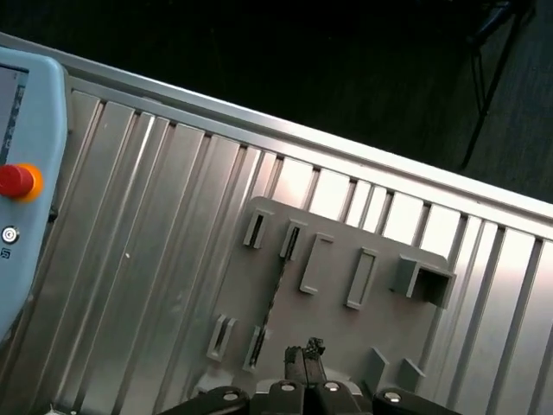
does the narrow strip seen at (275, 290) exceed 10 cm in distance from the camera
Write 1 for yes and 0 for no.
1
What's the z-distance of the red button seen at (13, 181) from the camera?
29.8 cm
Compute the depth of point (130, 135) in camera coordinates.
36.0 cm
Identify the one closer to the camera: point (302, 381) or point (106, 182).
Point (302, 381)
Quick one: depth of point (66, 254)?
35.2 cm
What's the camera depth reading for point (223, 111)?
35.7 cm
